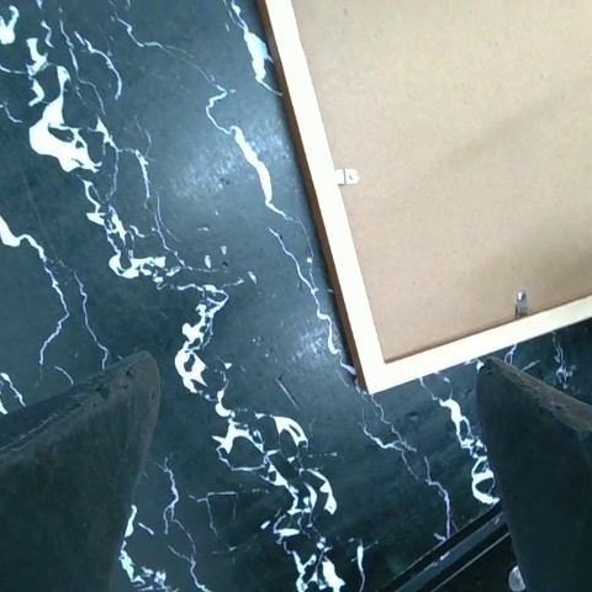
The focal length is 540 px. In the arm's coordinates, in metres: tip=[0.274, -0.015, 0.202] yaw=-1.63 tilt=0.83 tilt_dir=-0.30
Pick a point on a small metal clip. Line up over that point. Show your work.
Small metal clip: at (347, 175)
Going straight down, the gripper lands at: (243, 307)
Offset right in the picture ≈ 0.061 m
Offset up in the picture ≈ 0.081 m
Picture right, in the arm's axes = (cos(yaw), sin(yaw)) = (cos(-1.63), sin(-1.63)) = (-0.059, -0.998)
Picture up, in the arm's axes = (-sin(yaw), cos(yaw)) = (0.998, -0.059)
Move = offset right · picture right + offset up · picture up = 0.061 · (-0.059, -0.998) + 0.081 · (0.998, -0.059) = (0.077, -0.066) m
New position = tip + move = (0.274, -0.015) + (0.077, -0.066) = (0.351, -0.081) m
Length of the move = √(0.077² + (-0.066)²) = 0.101 m
Lined up before the move (within 0.02 m)? 0.101 ≥ 0.02, so no
